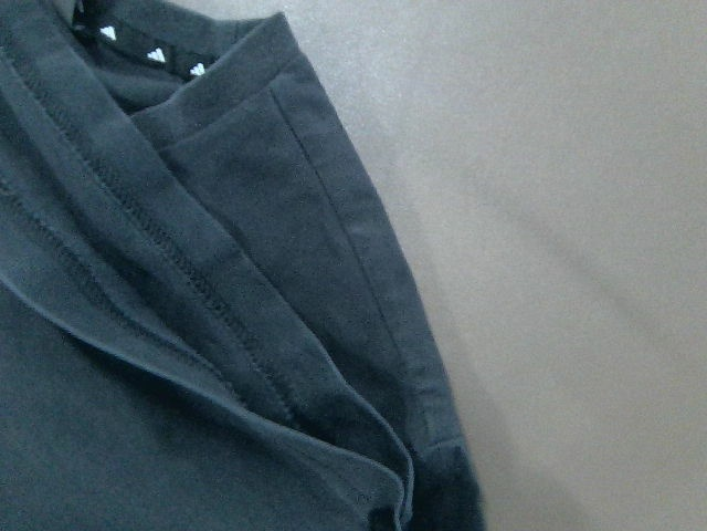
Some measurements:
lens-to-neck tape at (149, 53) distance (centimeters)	19
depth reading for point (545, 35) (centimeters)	17
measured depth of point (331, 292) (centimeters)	16
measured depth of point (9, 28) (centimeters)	19
